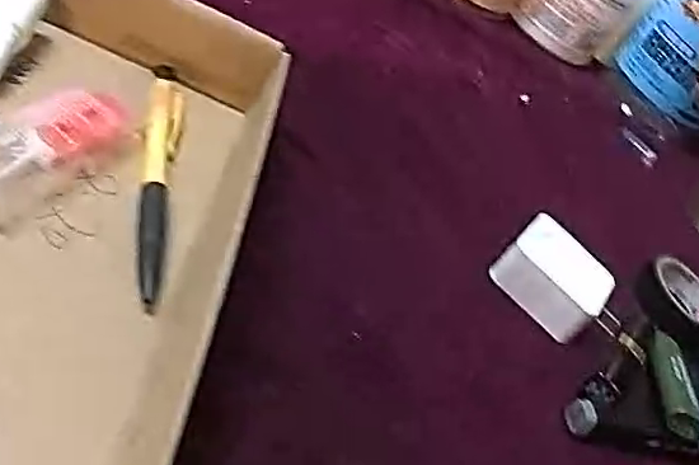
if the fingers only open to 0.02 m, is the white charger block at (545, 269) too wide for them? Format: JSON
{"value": true}
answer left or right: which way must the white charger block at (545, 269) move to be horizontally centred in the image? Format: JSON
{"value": "left"}
